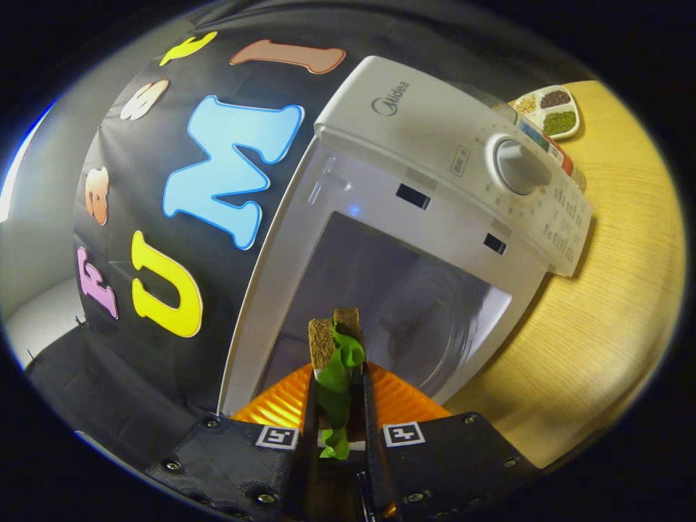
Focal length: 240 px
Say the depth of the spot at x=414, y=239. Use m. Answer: around 0.139 metres
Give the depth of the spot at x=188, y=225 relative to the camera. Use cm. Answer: around 46.3 centimetres
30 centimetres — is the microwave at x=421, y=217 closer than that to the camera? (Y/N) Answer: Y
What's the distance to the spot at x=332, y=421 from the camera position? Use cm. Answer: around 9.2 centimetres
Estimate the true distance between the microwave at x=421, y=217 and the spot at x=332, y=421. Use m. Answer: around 0.138 metres
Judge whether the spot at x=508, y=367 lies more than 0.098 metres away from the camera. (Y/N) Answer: Y
